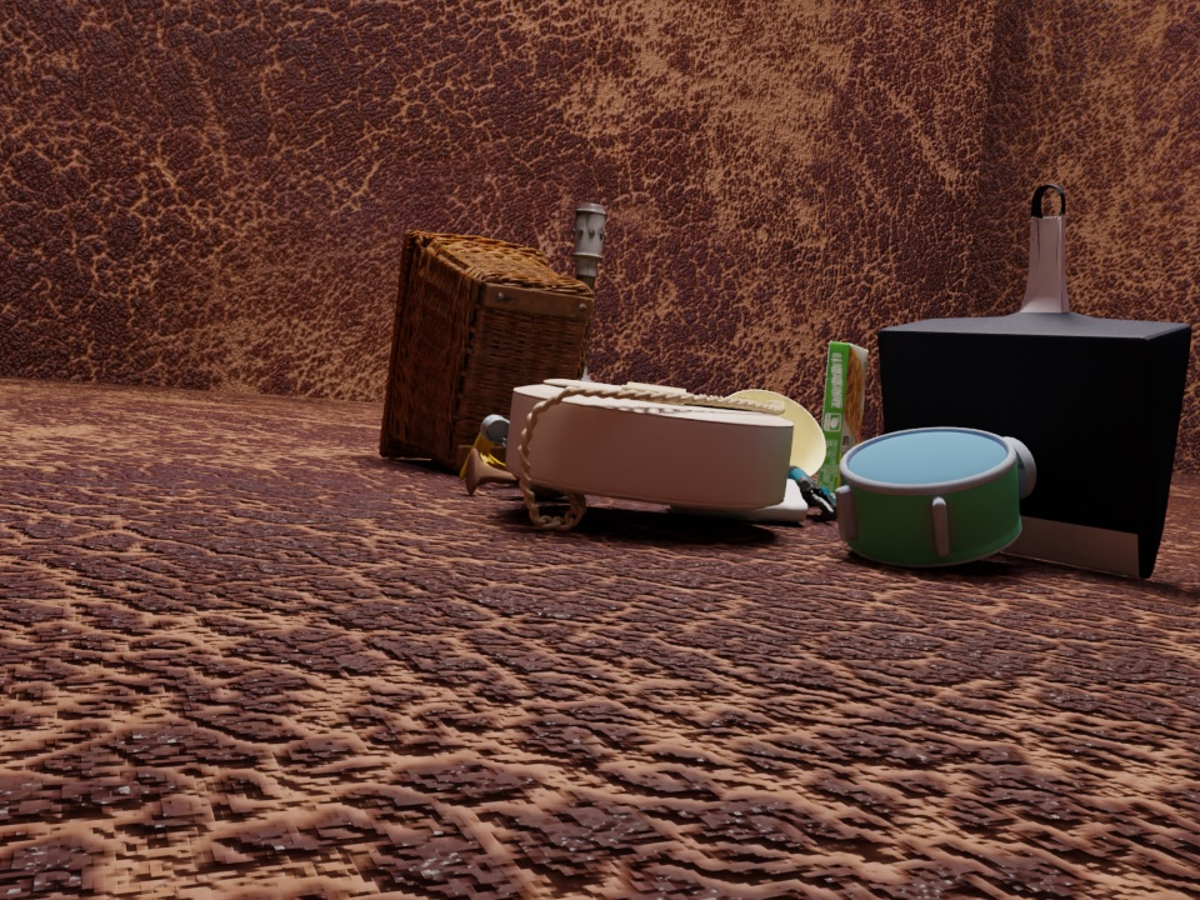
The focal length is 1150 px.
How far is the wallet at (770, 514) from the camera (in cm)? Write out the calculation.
Opposite edges: (669, 507), (807, 513)
Real size ≈ 11.7 cm
Size in the image = sqrt((807 - 669)^2 + (513 - 507)^2) = 138 px
Distance = focal length * real size / size in the image = 1150 * 11.7 / 138 = 97.5 cm
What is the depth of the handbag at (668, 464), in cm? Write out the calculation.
Opposite edges: (508, 455), (789, 455)
Real size ≈ 21.3 cm
Size in the image = 789 - 508 = 281 px
Distance = focal length * real size / size in the image = 1150 * 21.3 / 281 = 87.2 cm
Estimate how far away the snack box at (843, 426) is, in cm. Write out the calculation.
Opposite edges: (847, 343), (833, 491)
Real size ≈ 16.2 cm
Size in the image = sqrt((847 - 833)^2 + (491 - 343)^2) = 149 px
Distance = focal length * real size / size in the image = 1150 * 16.2 / 149 = 125.0 cm
